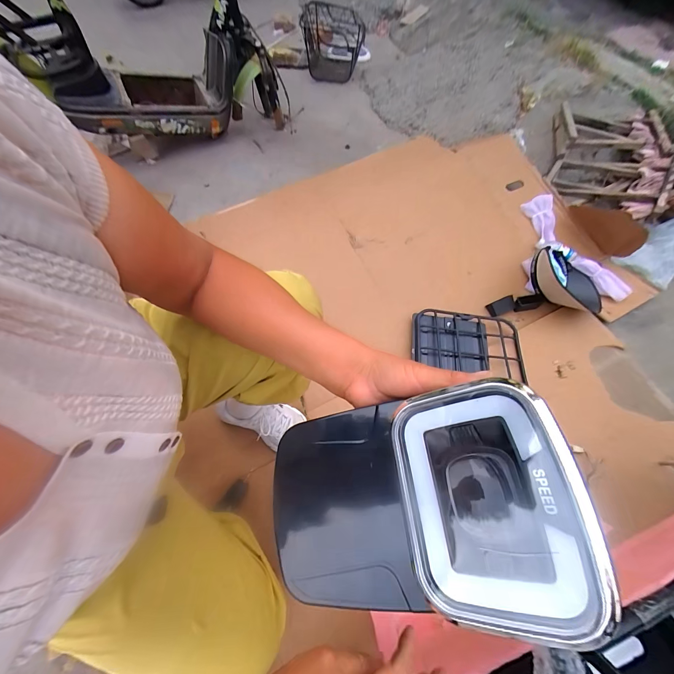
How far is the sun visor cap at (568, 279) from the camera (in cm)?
94.2
